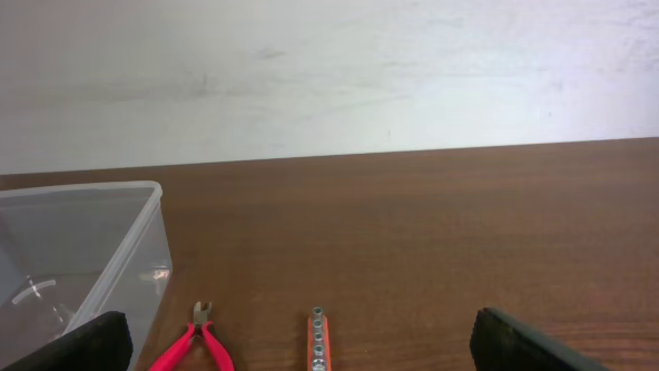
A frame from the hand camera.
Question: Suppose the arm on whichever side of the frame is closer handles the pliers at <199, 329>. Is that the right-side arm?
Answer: no

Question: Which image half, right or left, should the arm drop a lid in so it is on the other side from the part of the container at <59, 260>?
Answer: right

